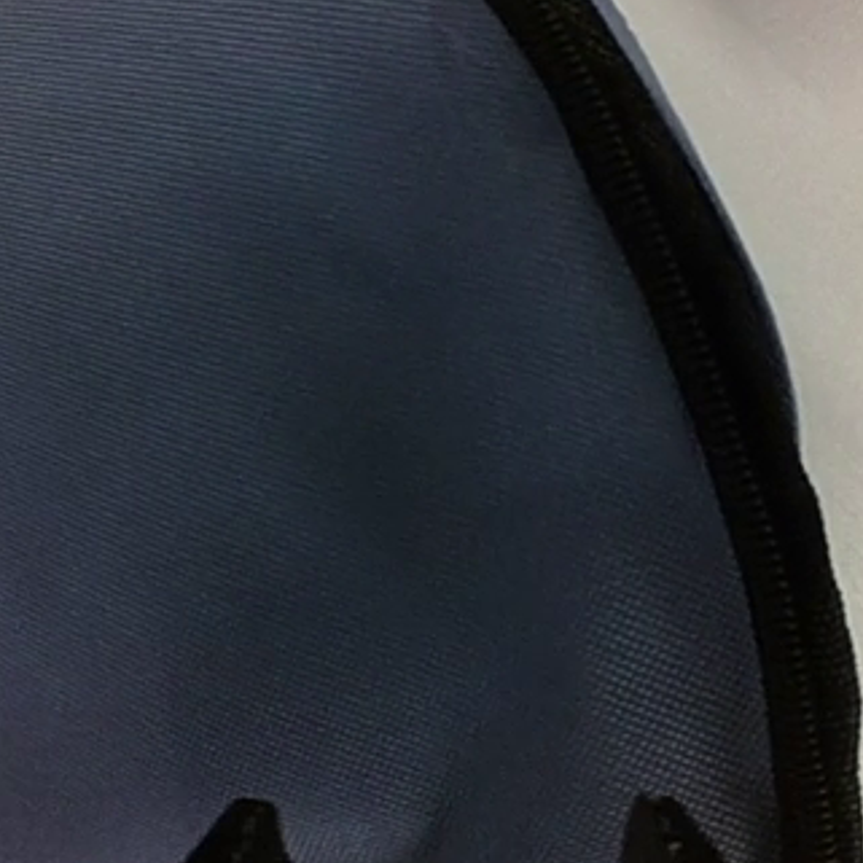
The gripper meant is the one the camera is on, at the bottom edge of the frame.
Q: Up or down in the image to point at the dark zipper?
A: up
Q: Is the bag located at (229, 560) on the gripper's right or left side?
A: left
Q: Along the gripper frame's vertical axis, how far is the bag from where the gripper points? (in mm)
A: up 5 mm
